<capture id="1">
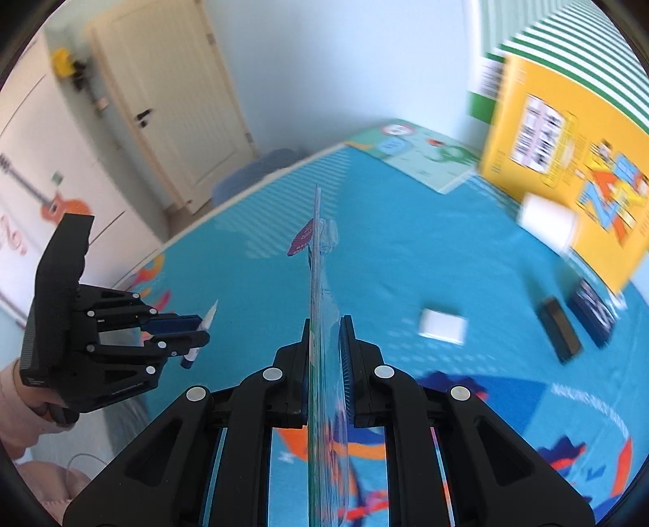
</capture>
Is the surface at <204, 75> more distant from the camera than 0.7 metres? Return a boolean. True
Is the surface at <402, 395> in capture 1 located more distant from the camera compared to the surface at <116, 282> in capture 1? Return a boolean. False
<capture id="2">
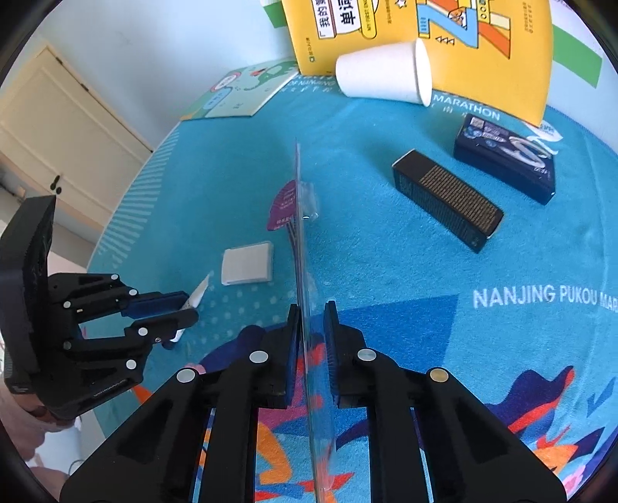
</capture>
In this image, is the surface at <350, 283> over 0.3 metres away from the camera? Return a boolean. False
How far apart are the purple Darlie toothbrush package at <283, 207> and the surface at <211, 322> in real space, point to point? 0.11 metres
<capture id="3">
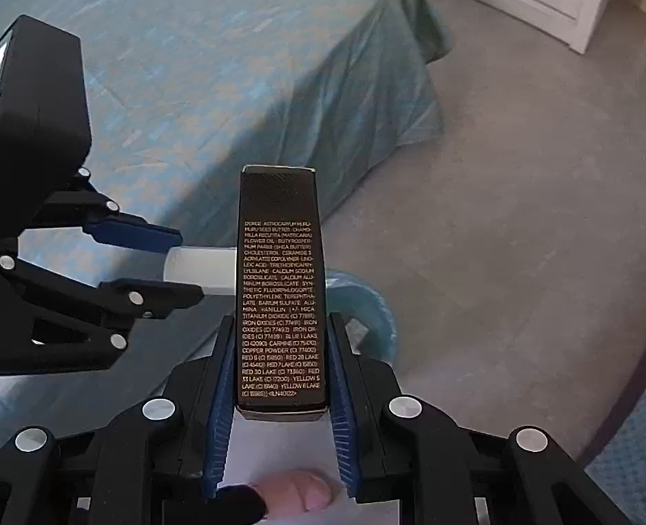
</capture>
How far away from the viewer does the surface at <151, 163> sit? 0.60 metres
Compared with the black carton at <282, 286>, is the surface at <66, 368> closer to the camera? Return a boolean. False
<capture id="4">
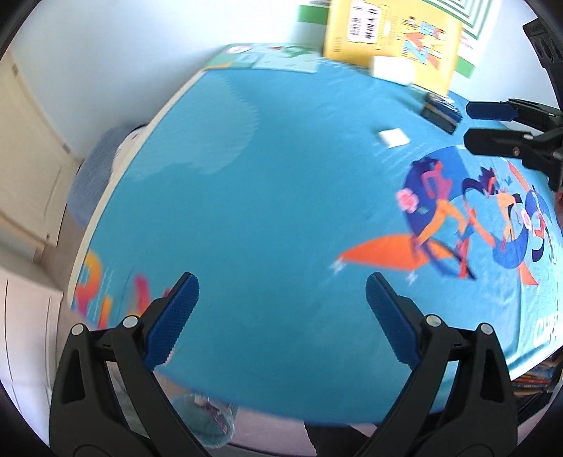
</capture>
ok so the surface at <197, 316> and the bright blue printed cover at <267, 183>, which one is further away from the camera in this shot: The bright blue printed cover at <267, 183>
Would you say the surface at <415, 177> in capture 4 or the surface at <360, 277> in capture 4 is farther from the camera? The surface at <415, 177> in capture 4
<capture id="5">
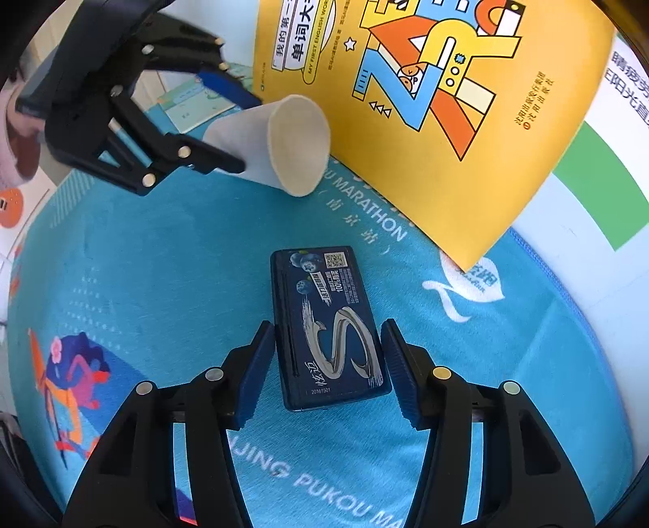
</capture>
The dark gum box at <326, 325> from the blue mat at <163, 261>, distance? 0.15 metres
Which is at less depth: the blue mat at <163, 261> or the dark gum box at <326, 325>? The dark gum box
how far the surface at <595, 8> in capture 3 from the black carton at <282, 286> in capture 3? 1.43 metres
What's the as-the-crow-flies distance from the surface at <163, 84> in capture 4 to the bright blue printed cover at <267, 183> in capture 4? 0.72 metres
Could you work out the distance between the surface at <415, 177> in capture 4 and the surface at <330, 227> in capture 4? 0.15 metres
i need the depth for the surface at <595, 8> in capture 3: 0.94 metres
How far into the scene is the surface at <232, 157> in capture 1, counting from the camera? 1.88 metres
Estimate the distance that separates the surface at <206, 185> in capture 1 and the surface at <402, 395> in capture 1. 2.12 metres
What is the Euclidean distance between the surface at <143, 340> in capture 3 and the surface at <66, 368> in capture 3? 0.66 metres
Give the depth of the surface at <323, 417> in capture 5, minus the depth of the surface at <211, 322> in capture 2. -0.05 metres
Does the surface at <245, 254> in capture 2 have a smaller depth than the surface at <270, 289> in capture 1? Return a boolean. True
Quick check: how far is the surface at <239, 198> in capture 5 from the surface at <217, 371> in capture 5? 0.16 metres
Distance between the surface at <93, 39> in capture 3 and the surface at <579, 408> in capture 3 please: 1.41 metres
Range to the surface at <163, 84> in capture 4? 0.60 metres
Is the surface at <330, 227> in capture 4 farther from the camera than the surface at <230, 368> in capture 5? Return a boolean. True
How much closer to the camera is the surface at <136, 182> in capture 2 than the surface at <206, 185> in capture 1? 1.45 metres
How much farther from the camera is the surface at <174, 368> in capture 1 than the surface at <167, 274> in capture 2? 0.04 metres
